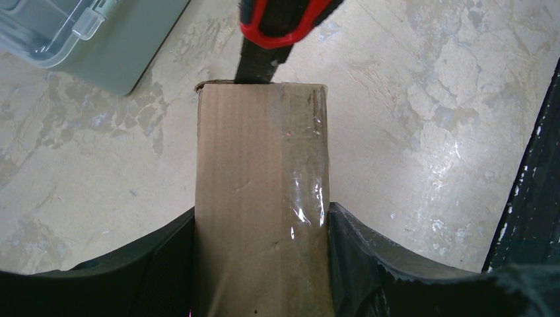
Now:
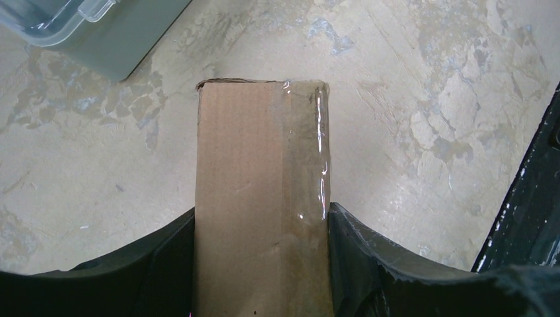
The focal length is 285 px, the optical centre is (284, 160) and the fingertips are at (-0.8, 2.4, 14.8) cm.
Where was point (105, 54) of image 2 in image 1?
[106, 70]
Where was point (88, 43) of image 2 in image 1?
[88, 61]
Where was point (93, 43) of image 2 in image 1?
[93, 61]
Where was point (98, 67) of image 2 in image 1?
[102, 83]
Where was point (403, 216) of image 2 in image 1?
[410, 190]
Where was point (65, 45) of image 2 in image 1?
[67, 64]
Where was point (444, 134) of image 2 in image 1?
[445, 102]
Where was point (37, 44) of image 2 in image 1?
[42, 66]
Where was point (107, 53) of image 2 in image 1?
[108, 69]
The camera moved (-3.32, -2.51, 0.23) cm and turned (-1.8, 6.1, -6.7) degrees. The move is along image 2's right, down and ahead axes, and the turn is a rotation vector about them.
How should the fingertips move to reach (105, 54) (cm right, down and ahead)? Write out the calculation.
Same point in image 1: (106, 70)
Lens distortion: small
With the camera's turn undone = (106, 70) rotated by (1.8, -6.1, 6.7) degrees = (72, 29)
Shift in x = 72 - 105 = -33 px
Pixels from centre = 72 - 284 = -212 px
Depth = (focal length × move right - pixels from centre × move ahead) / shift = (285 × (-3.32) - (-212) × 0.23) / (-33) = (-946.2 - (-48.76)) / (-33) = -897.44 / (-33) = 27.2 cm
Right of the camera ≈ -17.4 cm
Down from the camera ≈ -10.3 cm
Offset = (right, down, depth) - fingertips = (-17.4, -10.3, 27.2) - (-0.8, 2.4, 14.8) = (-16.6, -12.7, 12.4) cm
Between the fingers? no
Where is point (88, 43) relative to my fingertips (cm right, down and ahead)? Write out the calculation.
Same point in image 1: (88, 61)
Lens distortion: small
With the camera's turn undone = (88, 61) rotated by (1.8, -6.1, 6.7) degrees = (52, 16)
Shift in x = 52 - 88 = -36 px
Pixels from centre = 52 - 284 = -232 px
Depth = (focal length × move right - pixels from centre × move ahead) / shift = (285 × (-3.32) - (-232) × 0.23) / (-36) = (-946.2 - (-53.36)) / (-36) = -892.84 / (-36) = 24.8 cm
Right of the camera ≈ -17.3 cm
Down from the camera ≈ -10.3 cm
Offset = (right, down, depth) - fingertips = (-17.3, -10.3, 24.8) - (-0.8, 2.4, 14.8) = (-16.5, -12.7, 10.0) cm
Between the fingers? no
